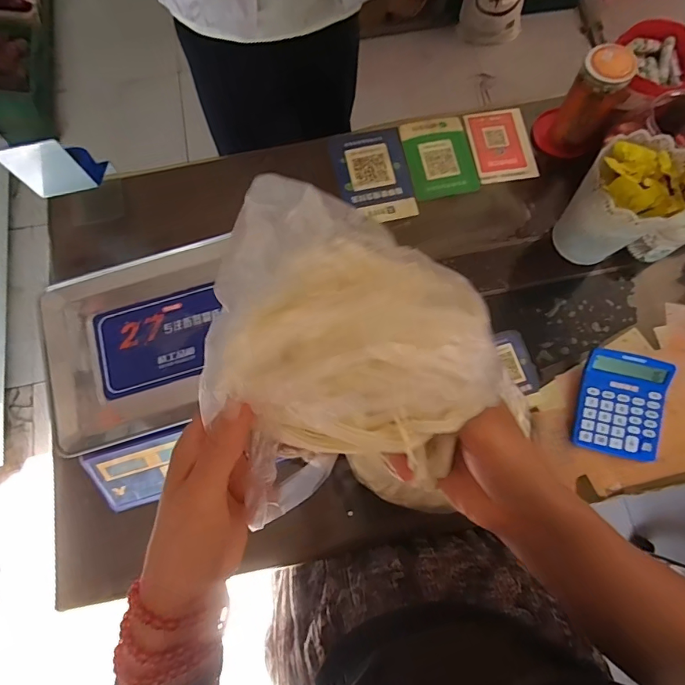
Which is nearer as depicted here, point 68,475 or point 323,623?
point 323,623

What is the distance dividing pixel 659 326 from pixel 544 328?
18.0 centimetres

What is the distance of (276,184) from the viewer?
23.3 centimetres

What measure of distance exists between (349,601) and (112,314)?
0.469 m

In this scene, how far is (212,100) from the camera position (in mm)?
993

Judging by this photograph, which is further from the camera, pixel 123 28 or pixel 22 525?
pixel 123 28

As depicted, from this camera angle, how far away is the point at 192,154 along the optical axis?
5.723 ft

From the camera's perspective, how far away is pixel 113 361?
0.590 metres

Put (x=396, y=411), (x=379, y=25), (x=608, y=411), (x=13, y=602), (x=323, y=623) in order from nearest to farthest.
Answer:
(x=396, y=411) < (x=323, y=623) < (x=608, y=411) < (x=13, y=602) < (x=379, y=25)

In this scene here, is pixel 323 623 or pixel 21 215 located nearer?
pixel 323 623

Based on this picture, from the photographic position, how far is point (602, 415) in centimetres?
63.9

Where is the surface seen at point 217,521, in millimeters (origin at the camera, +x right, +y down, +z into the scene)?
(-67, 96, 236)

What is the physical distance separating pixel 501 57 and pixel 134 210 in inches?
66.64

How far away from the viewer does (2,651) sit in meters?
1.314

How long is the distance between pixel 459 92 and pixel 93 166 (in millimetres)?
1563

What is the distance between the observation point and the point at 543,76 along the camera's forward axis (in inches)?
69.41

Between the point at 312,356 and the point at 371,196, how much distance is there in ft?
1.970

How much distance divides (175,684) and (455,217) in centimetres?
76.0

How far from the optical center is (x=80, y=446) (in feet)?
1.859

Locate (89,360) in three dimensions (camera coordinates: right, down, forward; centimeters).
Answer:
(-35.0, 2.5, 60.8)

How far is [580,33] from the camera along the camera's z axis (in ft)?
5.982

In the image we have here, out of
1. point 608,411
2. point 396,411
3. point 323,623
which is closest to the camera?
point 396,411

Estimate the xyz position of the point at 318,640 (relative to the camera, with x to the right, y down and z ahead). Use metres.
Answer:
(-0.023, 0.295, 0.436)
